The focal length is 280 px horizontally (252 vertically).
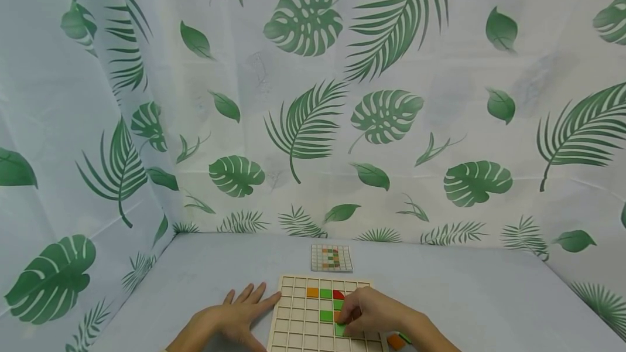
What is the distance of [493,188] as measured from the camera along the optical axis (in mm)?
709

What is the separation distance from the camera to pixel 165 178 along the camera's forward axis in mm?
659

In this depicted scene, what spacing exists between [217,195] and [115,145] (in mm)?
349

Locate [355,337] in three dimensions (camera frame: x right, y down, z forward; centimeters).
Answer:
(8.1, 34.2, 55.1)

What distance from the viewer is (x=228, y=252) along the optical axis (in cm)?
76.4

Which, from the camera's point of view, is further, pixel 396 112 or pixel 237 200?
pixel 237 200

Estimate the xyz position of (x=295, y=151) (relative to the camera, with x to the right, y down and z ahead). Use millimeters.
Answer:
(-44, -67, 706)

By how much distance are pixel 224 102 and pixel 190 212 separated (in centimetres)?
37.2

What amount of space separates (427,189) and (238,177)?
47.6cm

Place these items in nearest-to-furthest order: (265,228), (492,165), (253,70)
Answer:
(253,70)
(492,165)
(265,228)

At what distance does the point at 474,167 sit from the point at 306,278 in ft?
1.599

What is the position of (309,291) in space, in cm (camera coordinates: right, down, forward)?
(-0.8, 29.2, 64.5)

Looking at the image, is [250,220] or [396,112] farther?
[250,220]

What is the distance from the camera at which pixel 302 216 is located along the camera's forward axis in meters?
0.818

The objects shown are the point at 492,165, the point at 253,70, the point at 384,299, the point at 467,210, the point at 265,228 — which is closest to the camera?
the point at 384,299

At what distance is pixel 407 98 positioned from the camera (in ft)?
2.008

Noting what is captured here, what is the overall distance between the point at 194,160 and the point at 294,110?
0.290 meters

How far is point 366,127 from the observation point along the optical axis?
25.25 inches

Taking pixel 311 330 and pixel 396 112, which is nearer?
pixel 311 330

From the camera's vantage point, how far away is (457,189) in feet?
2.369

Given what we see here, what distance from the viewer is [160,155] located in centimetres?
62.6

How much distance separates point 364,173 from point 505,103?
32.2 cm

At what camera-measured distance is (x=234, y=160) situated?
2.311 feet
